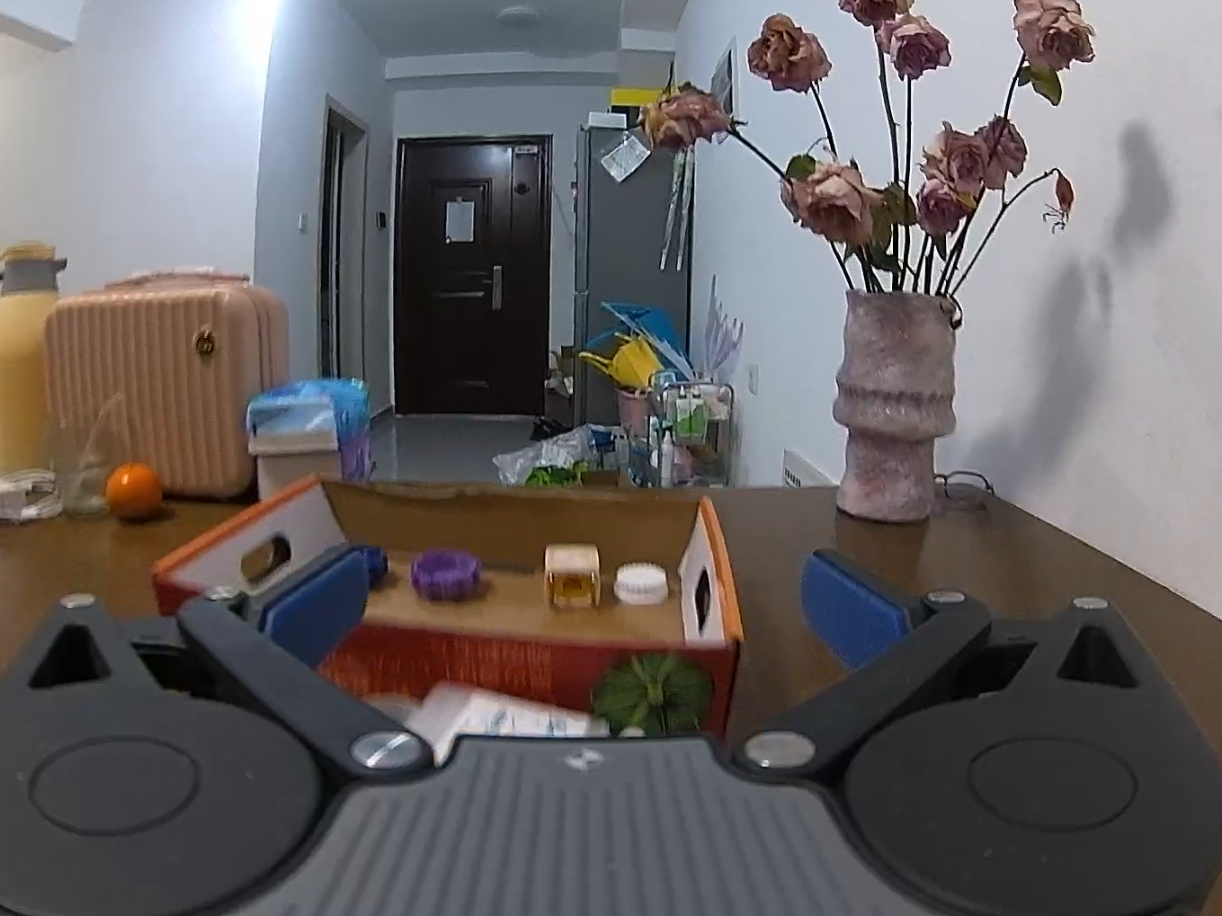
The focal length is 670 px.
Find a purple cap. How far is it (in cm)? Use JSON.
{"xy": [449, 574], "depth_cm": 46.8}
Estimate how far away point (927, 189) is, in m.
0.51
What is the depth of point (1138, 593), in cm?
41.2
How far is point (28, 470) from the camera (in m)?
0.61
